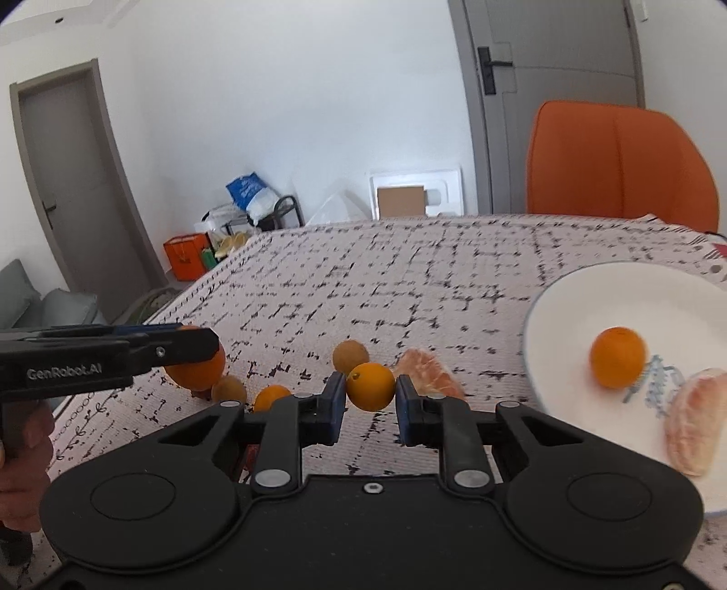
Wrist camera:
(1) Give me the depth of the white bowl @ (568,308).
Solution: 20.4 cm
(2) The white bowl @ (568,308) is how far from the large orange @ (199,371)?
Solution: 23.6 cm
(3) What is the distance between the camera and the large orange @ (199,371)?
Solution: 17.3 cm
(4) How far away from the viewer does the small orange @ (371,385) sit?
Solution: 12.7 cm
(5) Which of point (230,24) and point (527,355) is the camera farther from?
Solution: point (230,24)
